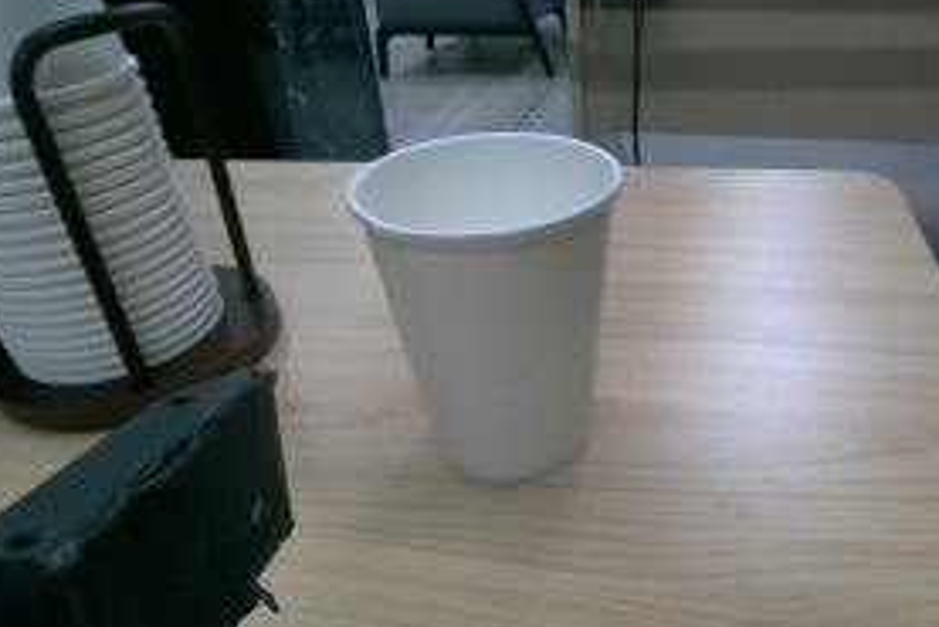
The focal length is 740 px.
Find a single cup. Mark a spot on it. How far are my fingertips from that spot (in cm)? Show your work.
Where the fingertips would meet: pixel (642, 394), depth ≈ 11.2 cm
Single cup: pixel (493, 303), depth ≈ 18.7 cm
Forward = object depth - fingertip depth = 18.7 - 11.2 = 7.5 cm
Right of the fingertips ≈ -3.2 cm
Down from the fingertips ≈ -1.9 cm
Straight-line distance = √(forward² + right² + down²) = √(7.5² + (-3.2)² + (-1.9)²) = 8.4 cm
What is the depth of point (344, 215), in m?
0.410
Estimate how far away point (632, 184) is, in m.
0.433
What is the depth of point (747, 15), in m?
1.352
